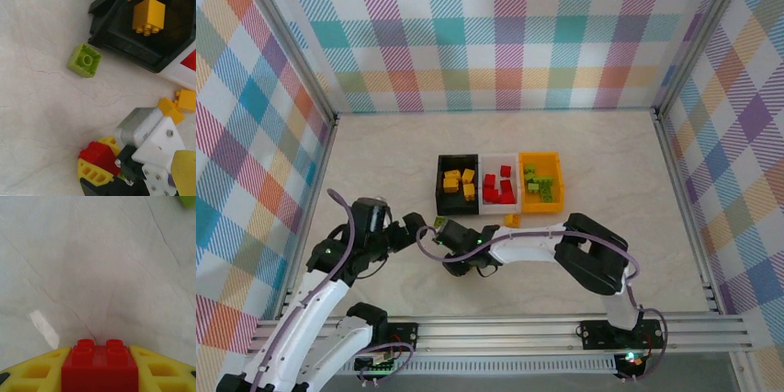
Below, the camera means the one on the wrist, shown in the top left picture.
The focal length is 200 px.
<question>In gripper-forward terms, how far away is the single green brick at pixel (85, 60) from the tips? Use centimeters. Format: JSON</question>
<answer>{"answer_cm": 17.7}</answer>
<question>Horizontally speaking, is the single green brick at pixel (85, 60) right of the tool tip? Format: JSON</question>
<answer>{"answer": true}</answer>
